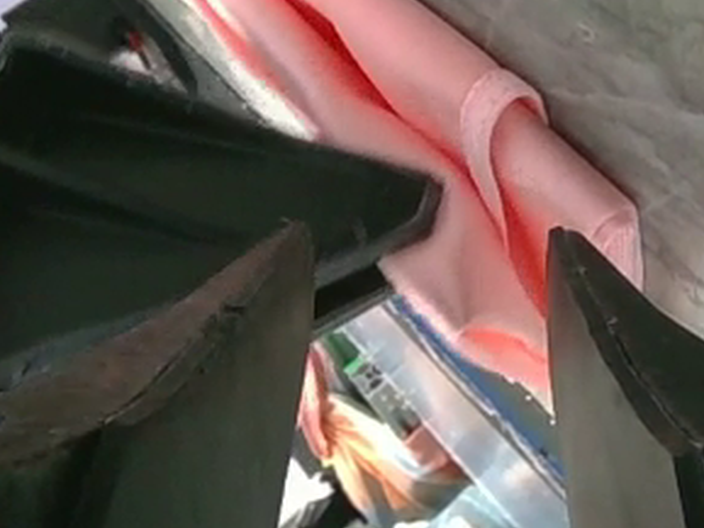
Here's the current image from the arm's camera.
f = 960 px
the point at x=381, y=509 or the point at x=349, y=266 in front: the point at x=349, y=266
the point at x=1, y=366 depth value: 15.7 centimeters
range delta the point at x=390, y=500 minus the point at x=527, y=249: 103.2 centimeters
